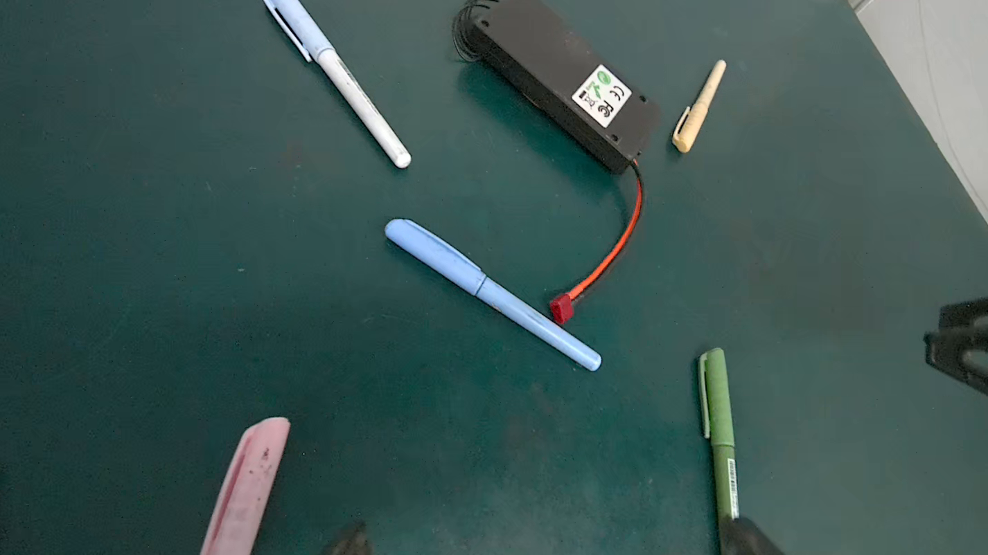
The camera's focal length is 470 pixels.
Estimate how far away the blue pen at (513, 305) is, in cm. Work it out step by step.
Physical size: about 13.8 cm
Edges: (389, 222), (600, 364)
Apparent size = sqrt((600 - 389)^2 + (364 - 222)^2) = 254 px
Distance = focal length * physical size / apparent size = 470 * 13.8 / 254 = 25.5 cm
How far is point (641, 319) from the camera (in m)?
0.303
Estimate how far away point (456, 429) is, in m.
0.232
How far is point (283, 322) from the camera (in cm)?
22.2
